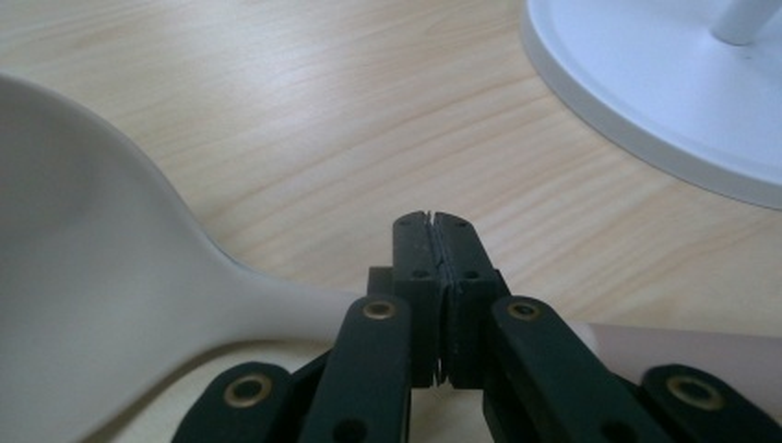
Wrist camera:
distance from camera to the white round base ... 18 centimeters.
